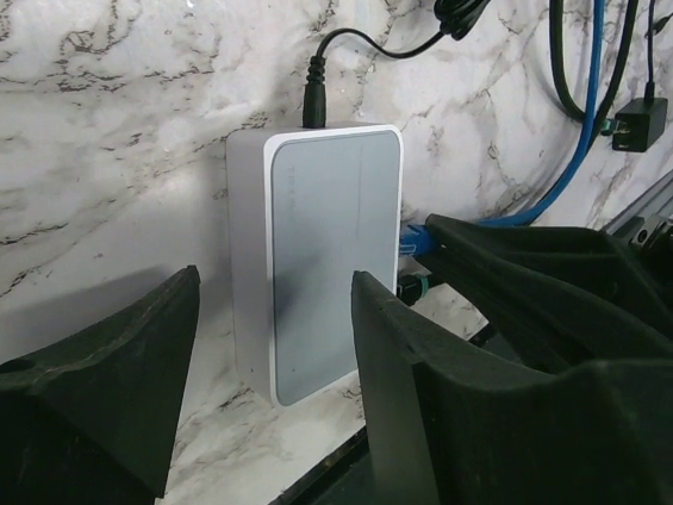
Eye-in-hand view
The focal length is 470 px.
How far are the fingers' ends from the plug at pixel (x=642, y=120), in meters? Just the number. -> 0.398
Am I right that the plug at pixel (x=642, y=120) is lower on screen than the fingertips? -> no
